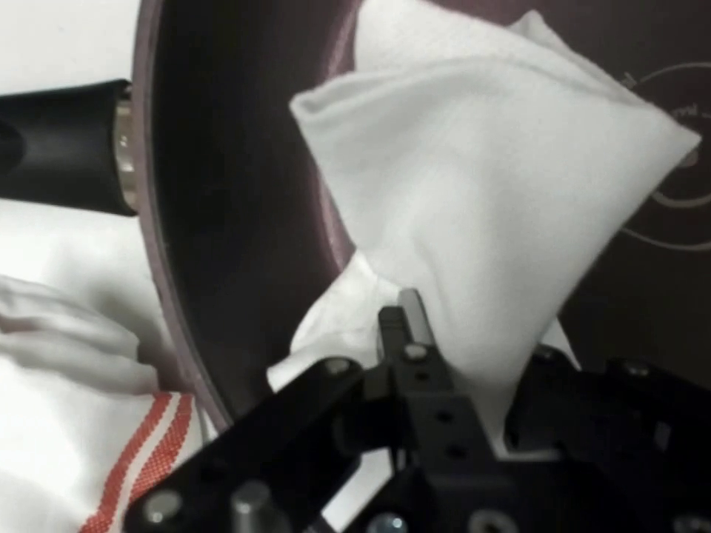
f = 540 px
- the cloth at (x=490, y=163) observed depth (cm): 13.7
- the point at (x=341, y=414) depth value (cm): 11.1
- the point at (x=475, y=149) z-depth (cm): 13.8
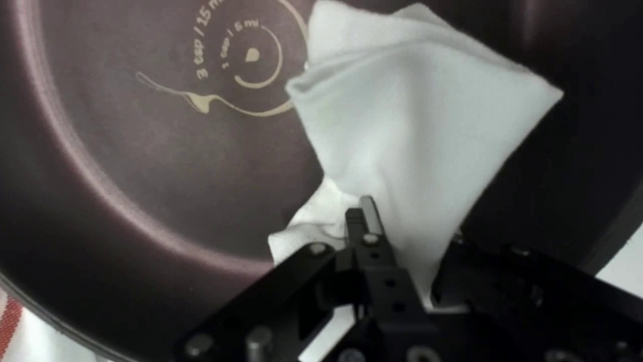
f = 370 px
- the point at (x=69, y=21) observed depth (cm): 18.7
- the white cloth at (x=422, y=120) depth value (cm): 13.6
- the point at (x=521, y=16) z-depth (cm): 15.2
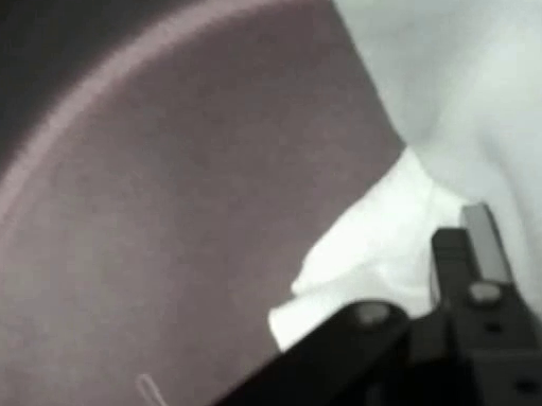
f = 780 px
- the point at (x=108, y=218) observed depth (cm): 22.8
- the point at (x=185, y=353) depth value (cm): 21.8
- the point at (x=204, y=234) z-depth (cm): 21.9
